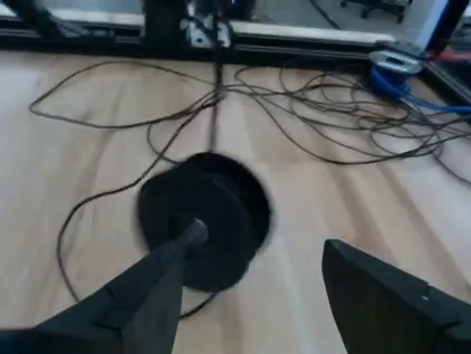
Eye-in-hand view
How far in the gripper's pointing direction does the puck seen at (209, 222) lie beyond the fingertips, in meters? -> about 0.057 meters
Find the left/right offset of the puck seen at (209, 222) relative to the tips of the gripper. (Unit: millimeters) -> left by 16 millimeters
